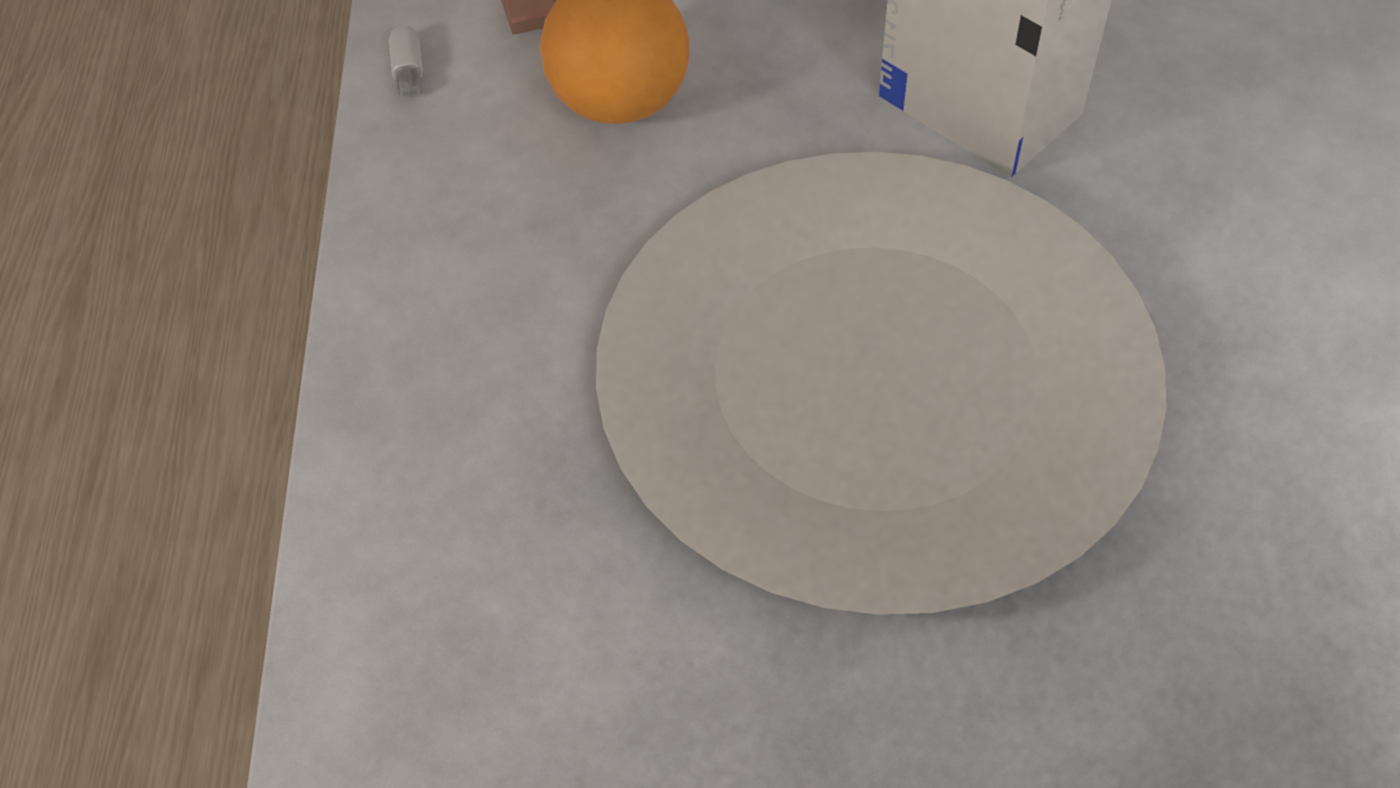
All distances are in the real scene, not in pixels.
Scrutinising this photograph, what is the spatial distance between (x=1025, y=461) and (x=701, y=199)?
216 mm

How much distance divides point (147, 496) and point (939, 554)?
1.04 meters

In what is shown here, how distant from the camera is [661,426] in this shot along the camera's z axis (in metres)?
0.68

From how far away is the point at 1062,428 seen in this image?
67.3 centimetres

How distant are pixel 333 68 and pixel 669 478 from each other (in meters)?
1.28

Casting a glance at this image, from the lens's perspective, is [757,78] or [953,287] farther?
[757,78]

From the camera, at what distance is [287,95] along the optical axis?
175.8 cm

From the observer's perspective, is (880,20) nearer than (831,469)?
No

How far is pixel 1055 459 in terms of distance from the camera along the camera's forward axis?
2.173 feet

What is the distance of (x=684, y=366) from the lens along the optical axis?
700 mm

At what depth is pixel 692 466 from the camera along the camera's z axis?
66.4 cm

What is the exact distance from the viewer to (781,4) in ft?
2.81

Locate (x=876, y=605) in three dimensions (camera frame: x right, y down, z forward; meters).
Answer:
(0.075, 0.090, 0.618)

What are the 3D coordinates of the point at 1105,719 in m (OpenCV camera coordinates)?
(0.168, 0.135, 0.601)

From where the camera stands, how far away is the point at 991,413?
684mm

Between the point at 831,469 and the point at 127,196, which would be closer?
the point at 831,469

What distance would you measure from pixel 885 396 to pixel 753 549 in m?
0.11
